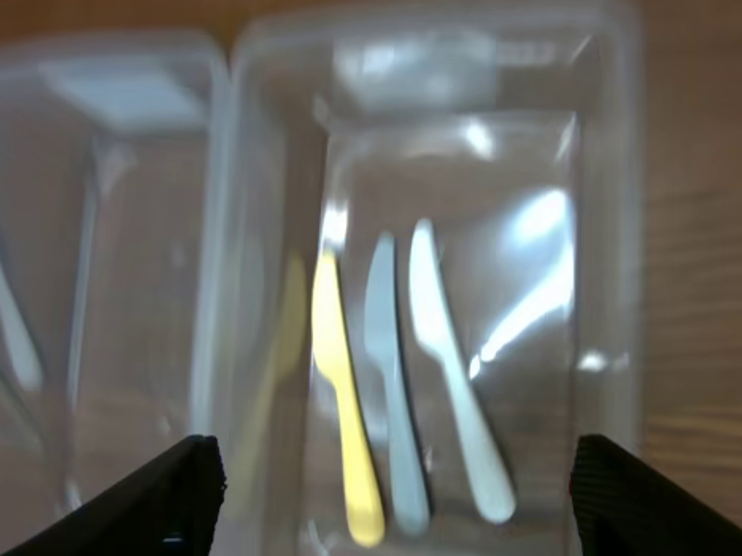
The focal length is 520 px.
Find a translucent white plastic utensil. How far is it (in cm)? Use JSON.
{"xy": [431, 315], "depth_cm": 31.3}
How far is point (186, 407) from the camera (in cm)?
35.3
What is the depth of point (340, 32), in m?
0.253
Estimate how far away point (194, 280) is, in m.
0.363
